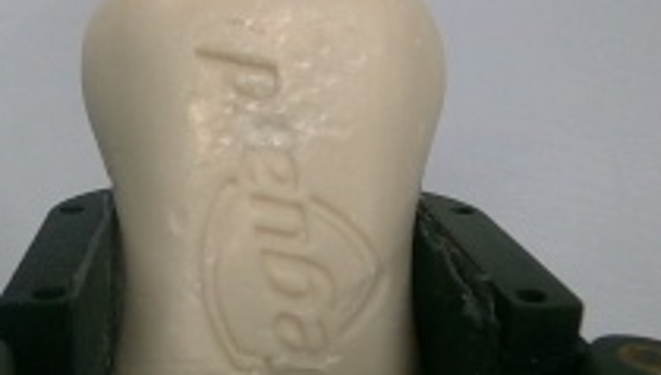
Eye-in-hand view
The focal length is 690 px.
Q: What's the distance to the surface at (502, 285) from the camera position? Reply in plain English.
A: Looking through the camera, the surface at (502, 285) is about 0.084 m away.
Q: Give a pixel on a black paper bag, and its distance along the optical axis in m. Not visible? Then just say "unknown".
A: unknown
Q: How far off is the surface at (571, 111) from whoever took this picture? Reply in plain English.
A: The surface at (571, 111) appears at a camera distance of 0.231 m.
